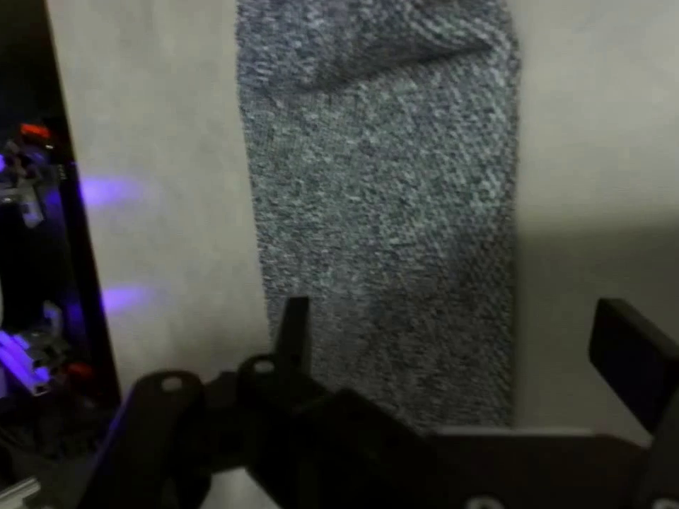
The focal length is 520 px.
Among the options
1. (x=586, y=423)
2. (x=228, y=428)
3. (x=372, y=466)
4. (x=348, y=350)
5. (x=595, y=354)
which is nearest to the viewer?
(x=372, y=466)

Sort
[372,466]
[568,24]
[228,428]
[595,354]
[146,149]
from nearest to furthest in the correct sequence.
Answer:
[372,466] → [228,428] → [595,354] → [568,24] → [146,149]

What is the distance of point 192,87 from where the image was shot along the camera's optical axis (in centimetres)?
33.1

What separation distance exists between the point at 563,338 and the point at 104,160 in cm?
36.3

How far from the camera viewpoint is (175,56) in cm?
33.7

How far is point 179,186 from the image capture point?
358 mm

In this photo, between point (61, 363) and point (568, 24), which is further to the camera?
point (61, 363)

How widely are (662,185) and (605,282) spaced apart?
4.1 cm

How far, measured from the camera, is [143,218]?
15.63 inches

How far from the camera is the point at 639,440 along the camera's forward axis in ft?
0.656

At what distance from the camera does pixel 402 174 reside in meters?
0.225

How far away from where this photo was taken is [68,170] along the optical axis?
0.495m

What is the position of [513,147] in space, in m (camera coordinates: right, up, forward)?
(0.068, 0.042, 0.201)

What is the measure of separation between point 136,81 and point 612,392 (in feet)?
1.142

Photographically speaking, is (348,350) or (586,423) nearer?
(586,423)

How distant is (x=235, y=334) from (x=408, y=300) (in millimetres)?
158

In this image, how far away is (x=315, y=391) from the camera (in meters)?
0.107

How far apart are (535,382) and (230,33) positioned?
0.248m

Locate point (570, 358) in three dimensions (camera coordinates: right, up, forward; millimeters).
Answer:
(95, -43, 211)

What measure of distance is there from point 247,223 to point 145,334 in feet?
0.571

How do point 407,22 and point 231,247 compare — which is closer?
point 407,22

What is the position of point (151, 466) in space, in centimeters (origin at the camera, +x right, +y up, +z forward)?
(-3.1, -3.5, 8.6)

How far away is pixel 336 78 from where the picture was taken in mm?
226
